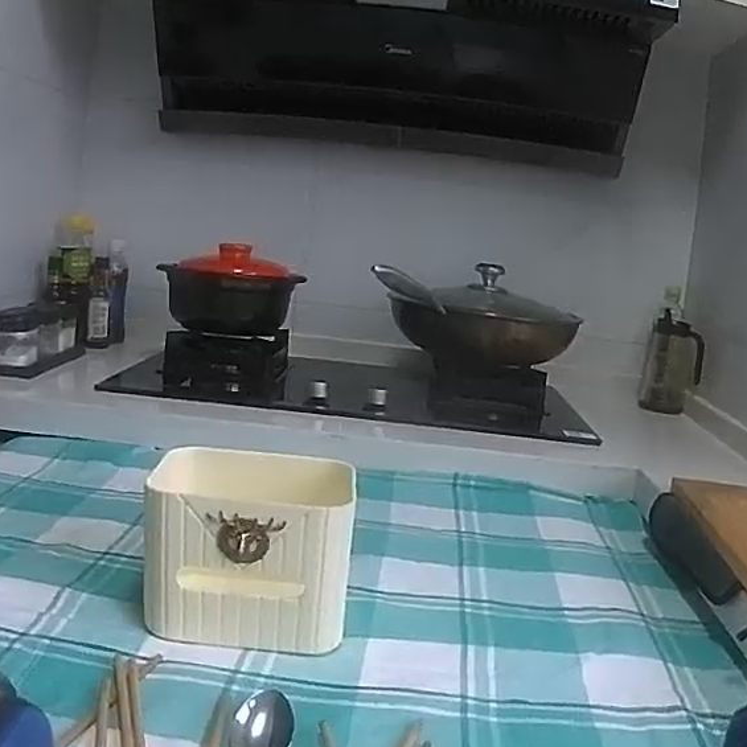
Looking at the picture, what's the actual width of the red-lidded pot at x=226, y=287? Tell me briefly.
Something like 21.0 centimetres.

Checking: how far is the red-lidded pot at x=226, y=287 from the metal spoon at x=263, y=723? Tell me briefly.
They're about 90.1 centimetres apart.

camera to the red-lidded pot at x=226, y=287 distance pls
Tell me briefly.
126.8 centimetres from the camera.

